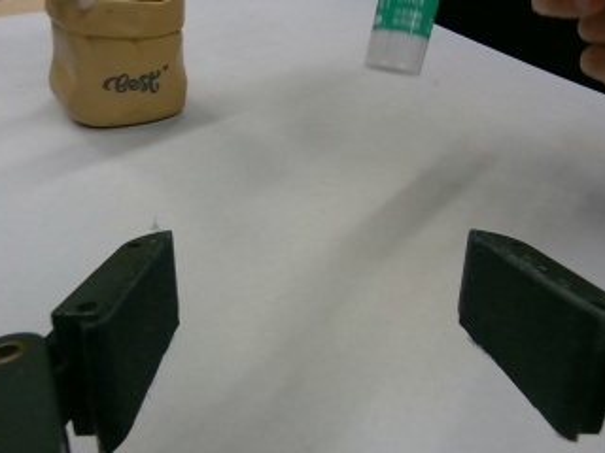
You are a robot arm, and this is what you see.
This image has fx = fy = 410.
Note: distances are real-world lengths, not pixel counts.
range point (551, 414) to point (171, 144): 23.8 cm
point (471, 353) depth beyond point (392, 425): 3.0 cm
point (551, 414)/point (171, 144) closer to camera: point (551, 414)
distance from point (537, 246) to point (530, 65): 35.9 cm
